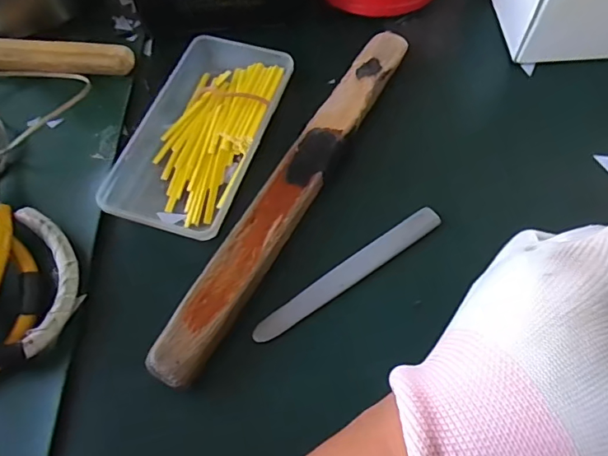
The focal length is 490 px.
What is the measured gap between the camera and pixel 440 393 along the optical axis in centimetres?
17.0

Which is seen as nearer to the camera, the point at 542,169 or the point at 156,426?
the point at 156,426

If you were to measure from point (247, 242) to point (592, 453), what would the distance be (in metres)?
0.19

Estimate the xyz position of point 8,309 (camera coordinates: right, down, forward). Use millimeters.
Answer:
(-165, 46, 273)

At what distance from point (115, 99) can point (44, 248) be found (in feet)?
0.41

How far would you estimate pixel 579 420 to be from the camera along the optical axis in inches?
5.92

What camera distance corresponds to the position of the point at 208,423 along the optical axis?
26.2cm

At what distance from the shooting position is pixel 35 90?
0.38 meters

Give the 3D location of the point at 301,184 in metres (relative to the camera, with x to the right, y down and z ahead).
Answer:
(-0.002, -0.026, 0.298)

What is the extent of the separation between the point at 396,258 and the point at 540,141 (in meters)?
0.13

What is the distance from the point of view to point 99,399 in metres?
0.26

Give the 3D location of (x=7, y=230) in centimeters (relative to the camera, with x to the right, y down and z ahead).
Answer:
(-17.9, 0.2, 29.5)

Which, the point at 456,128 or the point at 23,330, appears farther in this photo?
the point at 456,128

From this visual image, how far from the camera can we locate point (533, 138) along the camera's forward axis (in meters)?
0.33

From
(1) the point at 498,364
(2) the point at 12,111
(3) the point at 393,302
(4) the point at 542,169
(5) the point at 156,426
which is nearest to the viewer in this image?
(1) the point at 498,364

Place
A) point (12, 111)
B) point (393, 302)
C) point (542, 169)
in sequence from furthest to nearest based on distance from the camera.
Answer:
point (12, 111)
point (542, 169)
point (393, 302)

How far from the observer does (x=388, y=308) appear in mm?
287

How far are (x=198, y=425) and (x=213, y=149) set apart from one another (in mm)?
170

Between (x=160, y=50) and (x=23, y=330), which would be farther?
(x=160, y=50)

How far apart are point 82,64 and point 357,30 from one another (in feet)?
0.69

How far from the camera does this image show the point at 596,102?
345mm

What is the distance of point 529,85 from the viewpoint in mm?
355

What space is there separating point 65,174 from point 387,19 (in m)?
0.27
